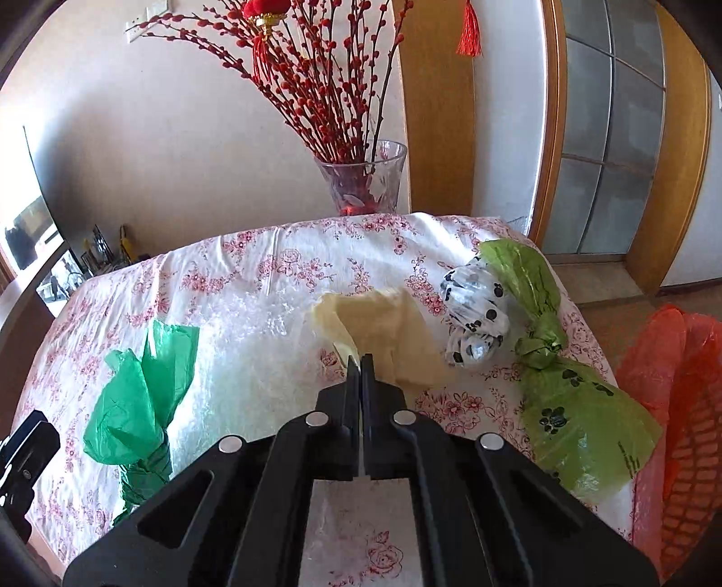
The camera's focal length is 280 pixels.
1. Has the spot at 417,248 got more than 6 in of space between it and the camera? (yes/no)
Yes
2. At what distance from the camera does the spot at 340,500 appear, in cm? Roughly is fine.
11 cm
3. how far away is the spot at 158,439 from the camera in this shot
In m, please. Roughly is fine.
0.09 m
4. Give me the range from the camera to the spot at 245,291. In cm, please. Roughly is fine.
22 cm
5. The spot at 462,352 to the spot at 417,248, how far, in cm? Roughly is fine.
11 cm
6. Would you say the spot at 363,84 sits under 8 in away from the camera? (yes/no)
No
